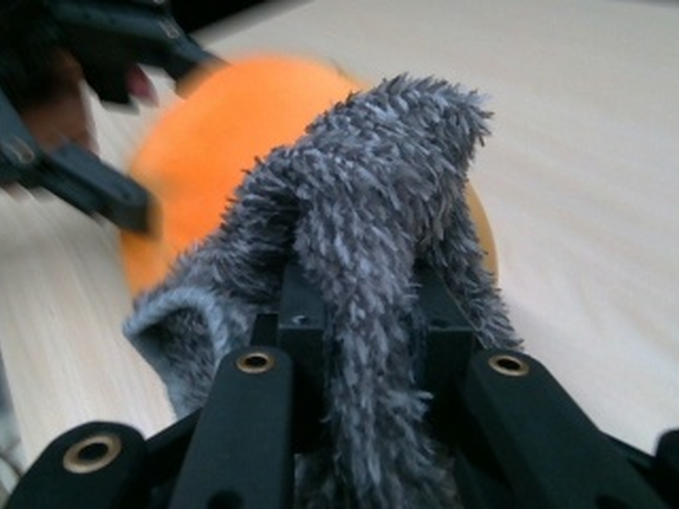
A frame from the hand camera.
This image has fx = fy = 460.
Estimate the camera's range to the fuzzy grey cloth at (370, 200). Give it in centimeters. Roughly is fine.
It's 8 centimeters away.
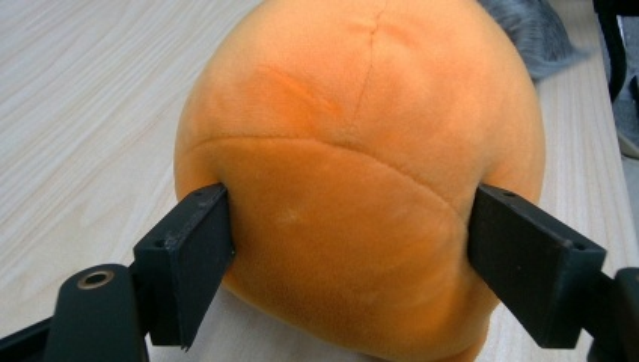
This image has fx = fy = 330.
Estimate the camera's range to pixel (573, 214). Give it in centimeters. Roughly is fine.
It's 15 centimeters away.
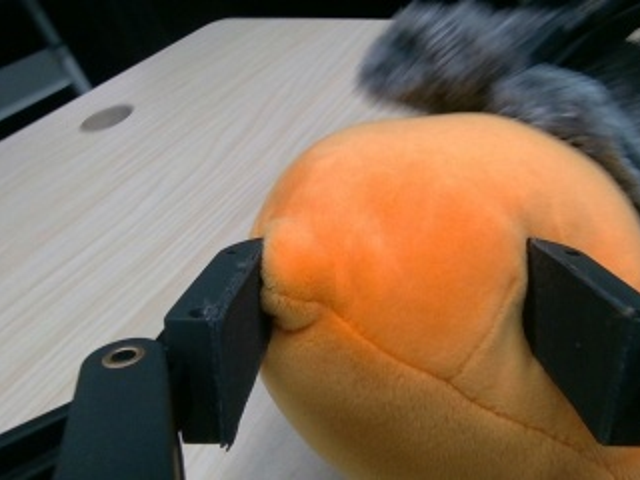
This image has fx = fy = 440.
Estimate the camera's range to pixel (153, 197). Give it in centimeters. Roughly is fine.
It's 31 centimeters away.
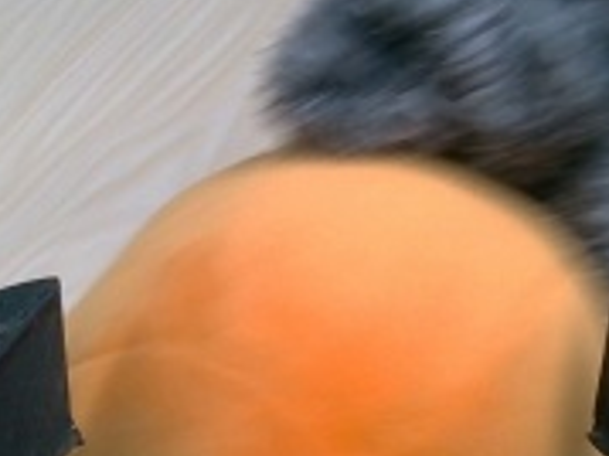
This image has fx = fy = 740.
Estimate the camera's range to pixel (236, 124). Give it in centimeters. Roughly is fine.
It's 33 centimeters away.
